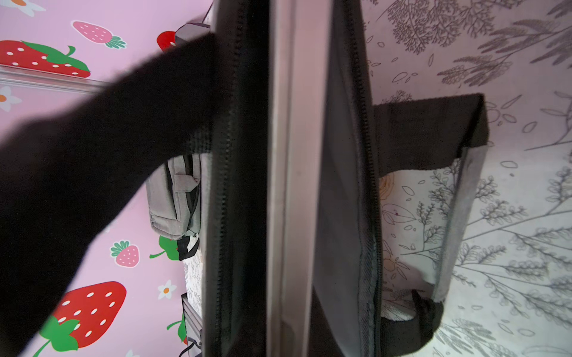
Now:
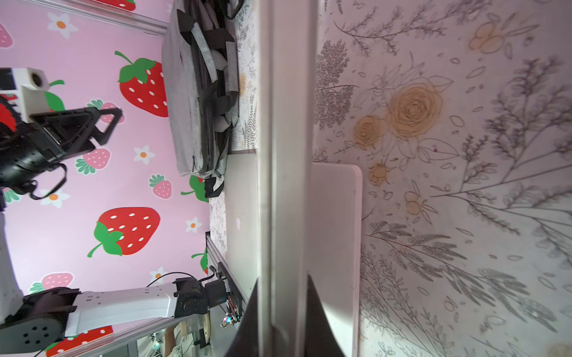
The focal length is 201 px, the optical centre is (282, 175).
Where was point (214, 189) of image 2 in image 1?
[189, 249]
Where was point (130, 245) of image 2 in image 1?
[88, 334]
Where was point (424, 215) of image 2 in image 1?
[399, 272]
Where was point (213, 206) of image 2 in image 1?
[188, 265]
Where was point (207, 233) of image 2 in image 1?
[184, 295]
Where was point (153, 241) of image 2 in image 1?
[118, 321]
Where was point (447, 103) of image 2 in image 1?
[397, 175]
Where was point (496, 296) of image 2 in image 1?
[473, 345]
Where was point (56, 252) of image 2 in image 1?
out of view
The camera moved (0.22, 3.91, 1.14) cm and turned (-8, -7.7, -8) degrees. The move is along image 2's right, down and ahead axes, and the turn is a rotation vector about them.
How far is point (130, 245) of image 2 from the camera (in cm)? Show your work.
Match in image 1: (88, 334)
Lens distortion: small, but non-square pixels can throw off triangulation
Estimated depth: about 72.7 cm
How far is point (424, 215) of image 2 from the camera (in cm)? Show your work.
Match in image 1: (399, 272)
Lens distortion: small, but non-square pixels can throw off triangulation
Estimated depth: about 15.4 cm
